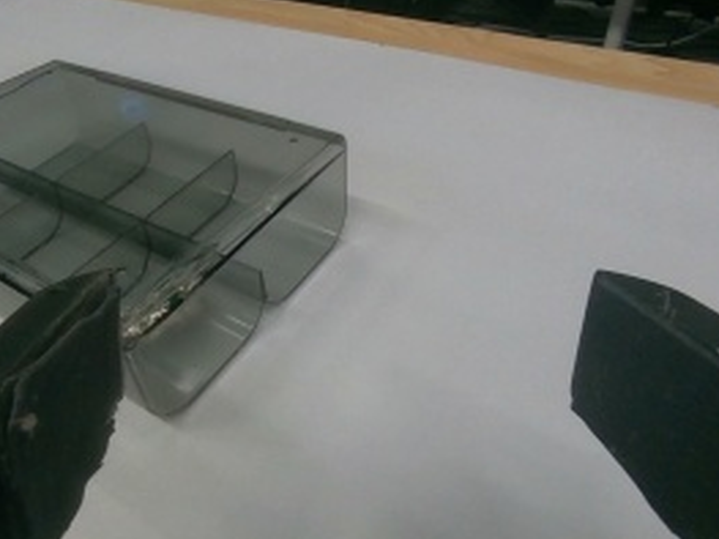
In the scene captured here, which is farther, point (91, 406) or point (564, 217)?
point (564, 217)

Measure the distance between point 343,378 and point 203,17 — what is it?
37.2cm

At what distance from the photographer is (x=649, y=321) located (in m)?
0.083

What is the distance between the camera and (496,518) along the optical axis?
17.4cm

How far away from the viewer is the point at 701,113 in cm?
33.7

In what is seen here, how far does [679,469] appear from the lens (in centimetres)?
7.9

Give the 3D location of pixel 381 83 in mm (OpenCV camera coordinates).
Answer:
(12, -115, 372)

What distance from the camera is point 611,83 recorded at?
404 millimetres

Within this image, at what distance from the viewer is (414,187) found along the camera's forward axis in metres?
0.291

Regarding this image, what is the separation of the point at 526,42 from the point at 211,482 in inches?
15.73

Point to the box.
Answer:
(107, 192)

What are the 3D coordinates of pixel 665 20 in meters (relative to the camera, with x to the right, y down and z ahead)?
(0.895, -0.736, 1.868)

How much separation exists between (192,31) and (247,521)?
0.387m

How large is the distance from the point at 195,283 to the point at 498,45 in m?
0.357

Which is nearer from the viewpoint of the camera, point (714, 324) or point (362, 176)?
point (714, 324)

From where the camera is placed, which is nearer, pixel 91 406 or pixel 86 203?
pixel 91 406

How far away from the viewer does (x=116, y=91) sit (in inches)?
11.40

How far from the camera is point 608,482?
182 mm
